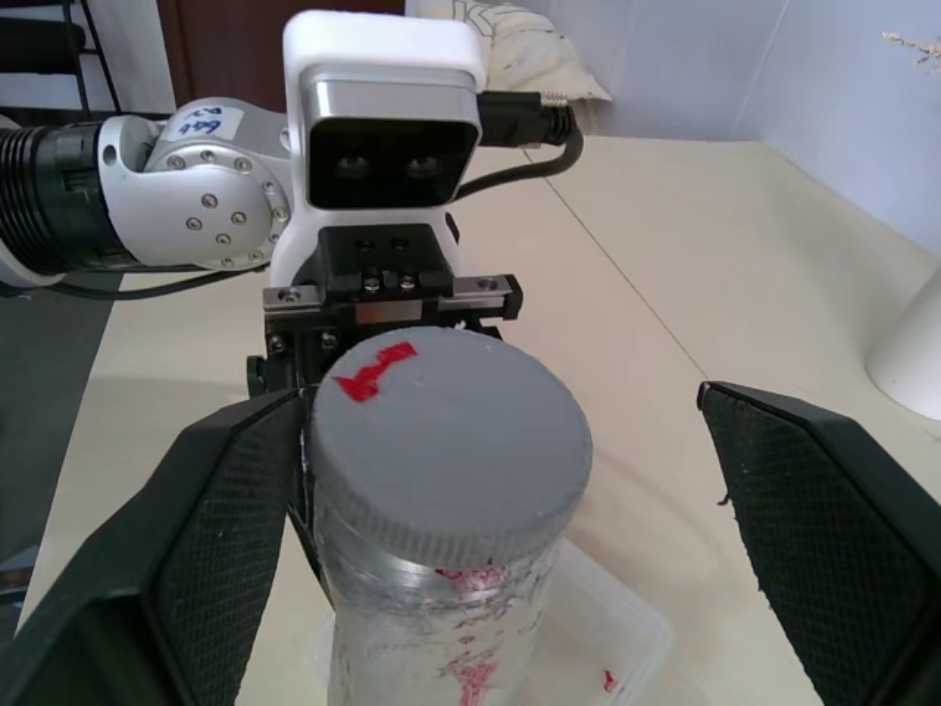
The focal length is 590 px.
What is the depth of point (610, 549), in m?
0.31
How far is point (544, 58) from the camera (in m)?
1.25
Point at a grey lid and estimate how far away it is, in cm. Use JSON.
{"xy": [449, 443], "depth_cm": 9.2}
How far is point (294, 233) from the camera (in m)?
0.18
